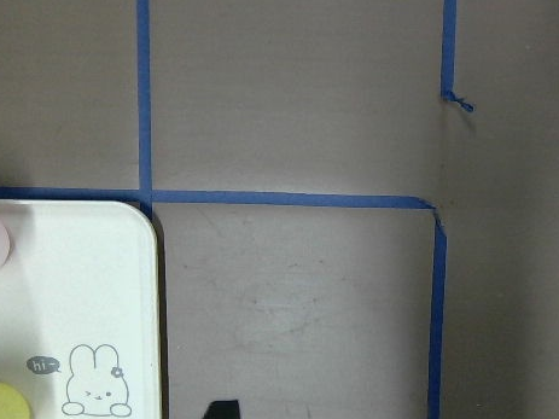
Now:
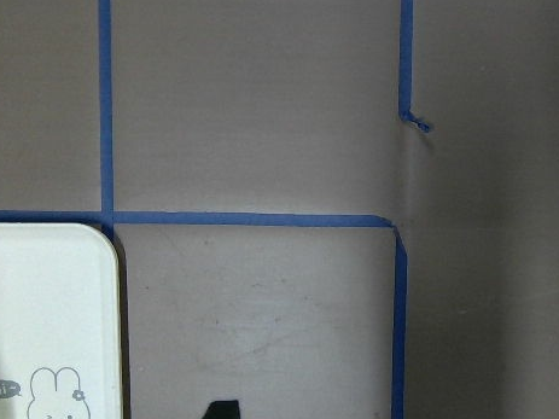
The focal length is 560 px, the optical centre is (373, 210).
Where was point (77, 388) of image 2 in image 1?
[116, 365]
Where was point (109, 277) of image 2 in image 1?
[147, 255]
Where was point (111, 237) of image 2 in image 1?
[150, 215]
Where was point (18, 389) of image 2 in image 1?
[57, 365]
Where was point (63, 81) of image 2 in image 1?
[101, 57]
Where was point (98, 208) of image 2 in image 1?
[136, 186]
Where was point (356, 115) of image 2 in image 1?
[397, 94]
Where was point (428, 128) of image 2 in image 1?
[471, 108]
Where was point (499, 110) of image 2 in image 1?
[543, 90]
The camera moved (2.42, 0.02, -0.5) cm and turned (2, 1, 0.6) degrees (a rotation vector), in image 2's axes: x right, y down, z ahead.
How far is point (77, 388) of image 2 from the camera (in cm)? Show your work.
Same point in image 1: (116, 365)
Lens distortion: small
With the camera's turn undone = (116, 365) rotated by (-2, -1, -0.6) degrees = (103, 390)
Disparity in x = 103 - 77 = 26 px
Pixels from centre = 103 - 373 = -270 px
Depth = (focal length * move right - pixels from centre * move ahead) / disparity = (560 * 2.42 - (-270) * (-0.5)) / 26 = (1355.2 - 135) / 26 = 1220.2 / 26 = 46.9 cm
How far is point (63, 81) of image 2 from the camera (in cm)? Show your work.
Same point in image 1: (101, 57)
Lens distortion: small
With the camera's turn undone = (101, 57) rotated by (-2, -1, -0.6) degrees = (90, 79)
Disparity in x = 90 - 63 = 27 px
Pixels from centre = 90 - 373 = -283 px
Depth = (focal length * move right - pixels from centre * move ahead) / disparity = (560 * 2.42 - (-283) * (-0.5)) / 27 = (1355.2 - 141.5) / 27 = 1213.7 / 27 = 45.0 cm
